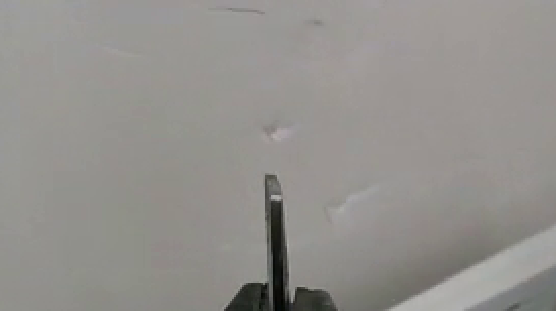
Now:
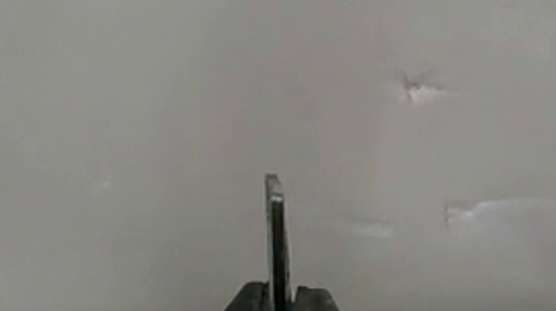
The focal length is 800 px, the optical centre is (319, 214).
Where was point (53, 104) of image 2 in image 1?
[25, 221]
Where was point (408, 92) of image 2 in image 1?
[269, 136]
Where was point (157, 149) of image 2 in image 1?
[106, 231]
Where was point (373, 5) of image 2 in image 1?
[228, 85]
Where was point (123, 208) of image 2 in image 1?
[90, 287]
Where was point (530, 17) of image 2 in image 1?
[329, 63]
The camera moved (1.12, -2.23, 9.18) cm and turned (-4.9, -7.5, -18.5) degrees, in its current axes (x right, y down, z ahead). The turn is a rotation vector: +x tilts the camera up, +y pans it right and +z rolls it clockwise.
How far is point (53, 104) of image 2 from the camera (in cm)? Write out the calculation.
Same point in image 1: (25, 221)
Lens distortion: small
Corrected for the turn = (25, 221) rotated by (4.9, 7.5, 18.5) degrees = (159, 80)
Shift in x = 159 - 53 = 106 px
Pixels from centre = 159 - 319 = -160 px
Depth = (focal length * move right - pixels from centre * move ahead) / shift = (800 * 1.12 - (-160) * 9.18) / 106 = (896 - (-1468.8)) / 106 = 2364.8 / 106 = 22.3 cm
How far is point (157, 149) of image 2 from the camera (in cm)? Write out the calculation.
Same point in image 1: (106, 231)
Lens distortion: small
Corrected for the turn = (106, 231) rotated by (4.9, 7.5, 18.5) degrees = (229, 113)
Shift in x = 229 - 157 = 72 px
Pixels from centre = 229 - 319 = -90 px
Depth = (focal length * move right - pixels from centre * move ahead) / shift = (800 * 1.12 - (-90) * 9.18) / 72 = (896 - (-826.2)) / 72 = 1722.2 / 72 = 23.9 cm
